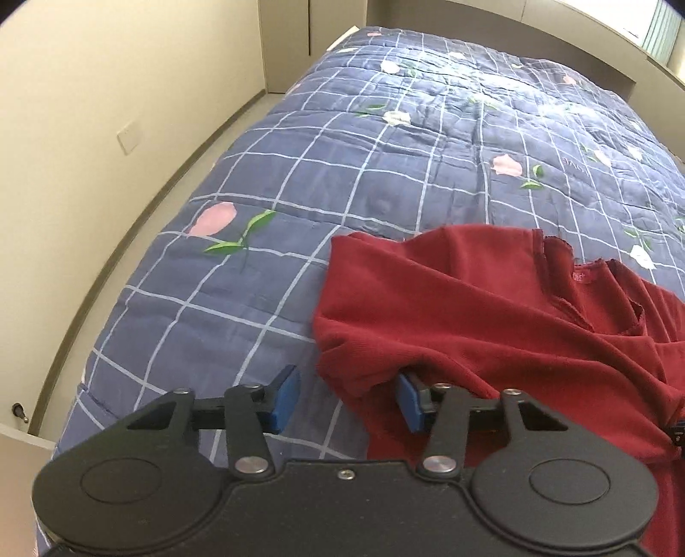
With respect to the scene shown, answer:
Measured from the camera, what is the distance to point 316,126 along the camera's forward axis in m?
0.365

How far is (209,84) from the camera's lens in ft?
3.493

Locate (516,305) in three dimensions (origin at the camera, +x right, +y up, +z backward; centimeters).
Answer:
(12.0, -0.7, -20.5)

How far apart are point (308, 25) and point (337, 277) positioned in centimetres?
160.3

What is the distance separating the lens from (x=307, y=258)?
254 mm

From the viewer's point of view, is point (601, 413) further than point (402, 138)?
No

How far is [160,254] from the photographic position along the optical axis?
26.1 cm

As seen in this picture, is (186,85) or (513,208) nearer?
(513,208)

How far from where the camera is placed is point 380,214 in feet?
0.939

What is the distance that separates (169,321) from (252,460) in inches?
7.63

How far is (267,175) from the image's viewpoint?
0.309 m

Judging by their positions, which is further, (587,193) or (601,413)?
(587,193)

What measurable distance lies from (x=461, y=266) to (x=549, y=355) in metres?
0.098

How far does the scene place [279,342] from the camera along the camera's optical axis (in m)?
0.213

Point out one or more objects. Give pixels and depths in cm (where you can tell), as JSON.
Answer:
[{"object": "beige wall", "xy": [86, 107]}, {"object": "blue checked quilt", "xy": [342, 180], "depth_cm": 30.9}, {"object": "headboard ledge", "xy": [513, 25]}]

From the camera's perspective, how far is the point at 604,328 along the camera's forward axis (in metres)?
0.223

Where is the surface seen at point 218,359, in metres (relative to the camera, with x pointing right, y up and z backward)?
(-0.088, -0.043, -0.204)

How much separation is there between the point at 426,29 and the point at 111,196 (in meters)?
1.777
